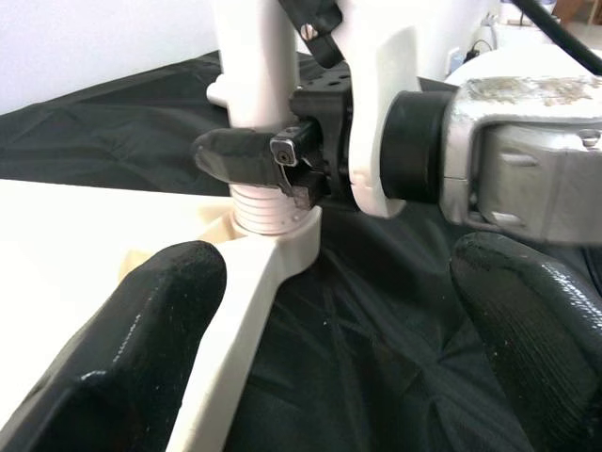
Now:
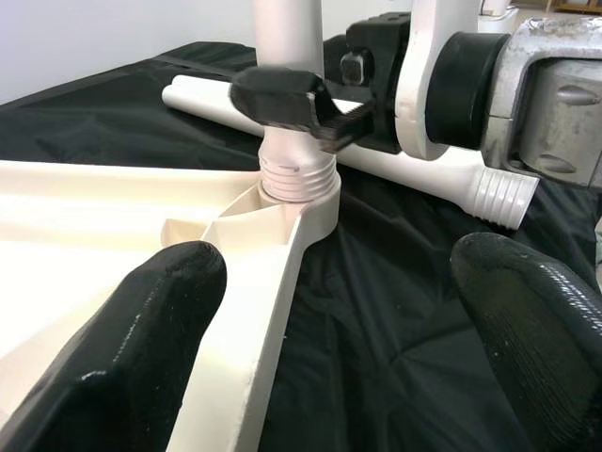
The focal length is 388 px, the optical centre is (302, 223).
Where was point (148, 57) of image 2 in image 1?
[193, 57]
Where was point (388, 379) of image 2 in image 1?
[428, 371]
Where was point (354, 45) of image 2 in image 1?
moved
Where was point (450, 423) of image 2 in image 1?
[489, 418]
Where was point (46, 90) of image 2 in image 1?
[100, 86]
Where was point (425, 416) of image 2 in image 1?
[464, 409]
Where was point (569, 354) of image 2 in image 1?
on the gripper
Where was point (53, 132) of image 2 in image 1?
[106, 124]
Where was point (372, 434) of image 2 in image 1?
[411, 422]
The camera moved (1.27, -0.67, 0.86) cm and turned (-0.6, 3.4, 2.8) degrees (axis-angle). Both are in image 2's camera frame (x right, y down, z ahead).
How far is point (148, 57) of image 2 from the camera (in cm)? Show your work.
Same point in image 1: (193, 57)
Lens distortion: small
Corrected for the turn = (193, 57) rotated by (0.6, -3.4, -2.8) degrees = (159, 55)
Disparity in x = 159 - 148 = 11 px
Pixels from centre = 159 - 302 = -143 px
Depth = (focal length * move right - pixels from centre * move ahead) / disparity = (388 * 1.27 - (-143) * 0.86) / 11 = (492.76 - (-122.98)) / 11 = 615.74 / 11 = 56.0 cm
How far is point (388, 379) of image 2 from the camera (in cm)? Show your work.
Same point in image 1: (428, 371)
Lens distortion: small
Corrected for the turn = (428, 371) rotated by (0.6, -3.4, -2.8) degrees = (409, 358)
Disparity in x = 409 - 388 = 21 px
Pixels from centre = 409 - 302 = 107 px
Depth = (focal length * move right - pixels from centre * move ahead) / disparity = (388 * 1.27 - 107 * 0.86) / 21 = (492.76 - 92.02) / 21 = 400.74 / 21 = 19.1 cm
